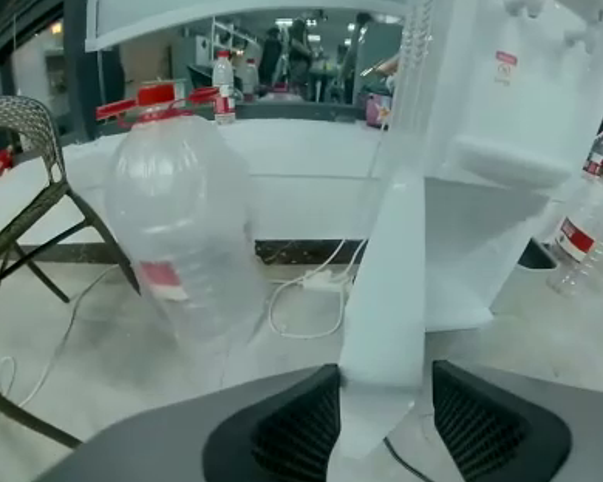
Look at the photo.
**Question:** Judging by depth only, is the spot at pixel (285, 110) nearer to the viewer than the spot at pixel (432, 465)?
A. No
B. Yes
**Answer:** A

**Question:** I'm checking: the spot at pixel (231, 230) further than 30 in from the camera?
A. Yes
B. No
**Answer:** B

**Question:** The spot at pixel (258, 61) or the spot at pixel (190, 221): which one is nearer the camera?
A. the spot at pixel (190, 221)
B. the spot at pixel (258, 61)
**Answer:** A

